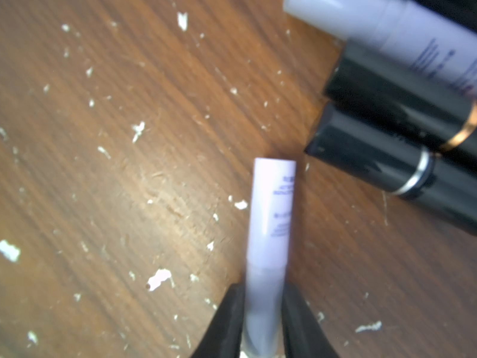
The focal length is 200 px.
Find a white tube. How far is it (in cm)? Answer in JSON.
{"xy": [274, 173], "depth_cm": 8.1}
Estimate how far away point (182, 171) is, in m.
0.099
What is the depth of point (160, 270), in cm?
10.3
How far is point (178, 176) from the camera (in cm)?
9.9
